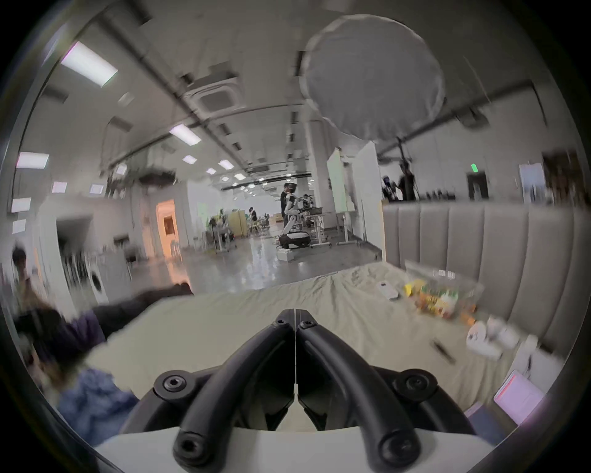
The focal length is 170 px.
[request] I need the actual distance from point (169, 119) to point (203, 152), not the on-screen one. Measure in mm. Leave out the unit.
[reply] 2958
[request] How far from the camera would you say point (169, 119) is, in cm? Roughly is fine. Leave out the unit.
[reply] 315
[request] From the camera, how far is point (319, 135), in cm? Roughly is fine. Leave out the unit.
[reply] 556
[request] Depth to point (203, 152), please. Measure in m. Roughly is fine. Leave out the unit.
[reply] 6.06
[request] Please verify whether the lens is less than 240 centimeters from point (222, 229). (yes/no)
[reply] No
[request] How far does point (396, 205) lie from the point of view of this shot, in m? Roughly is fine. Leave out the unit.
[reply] 0.81
